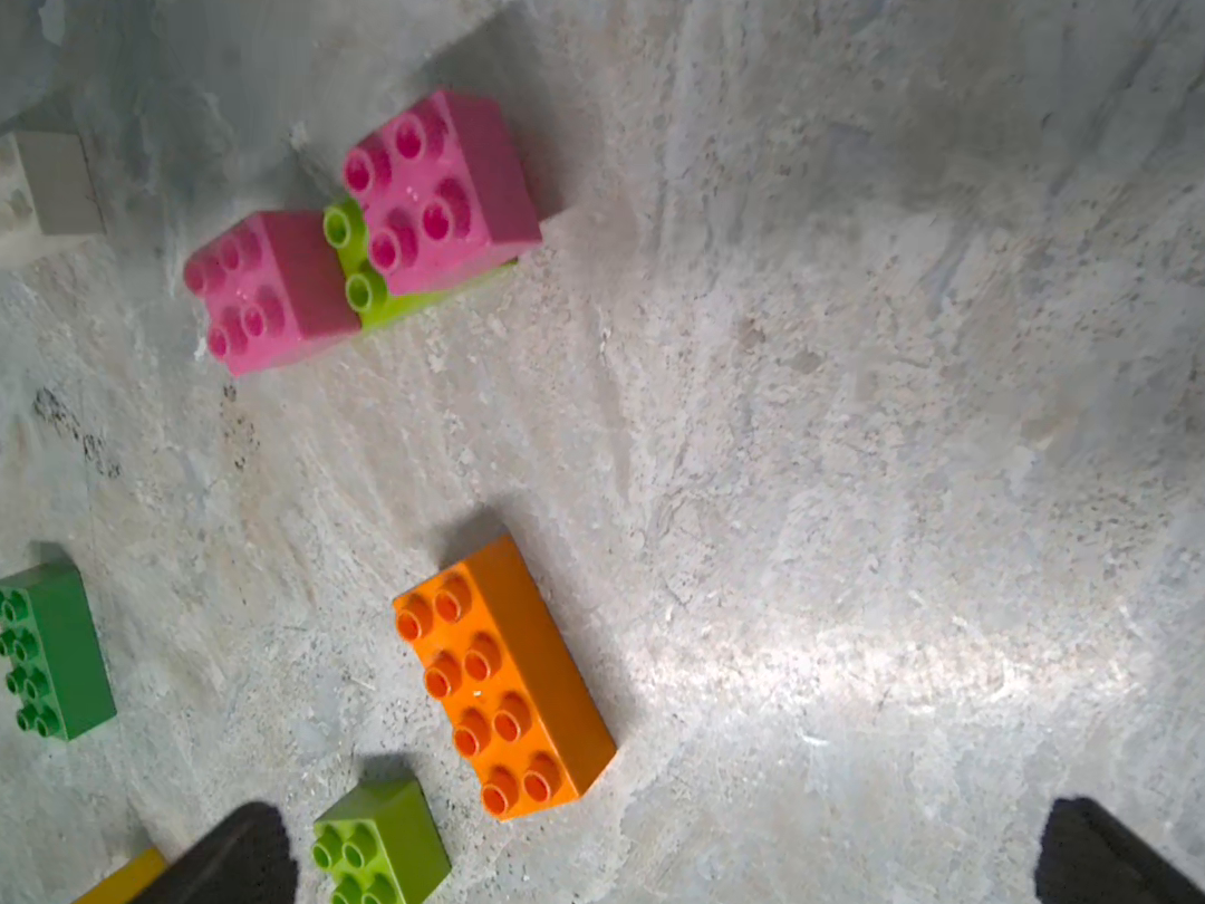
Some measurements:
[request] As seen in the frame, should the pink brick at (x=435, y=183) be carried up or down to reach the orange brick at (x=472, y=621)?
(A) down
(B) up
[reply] (A)
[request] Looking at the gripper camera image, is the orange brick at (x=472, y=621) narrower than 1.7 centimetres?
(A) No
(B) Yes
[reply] (A)
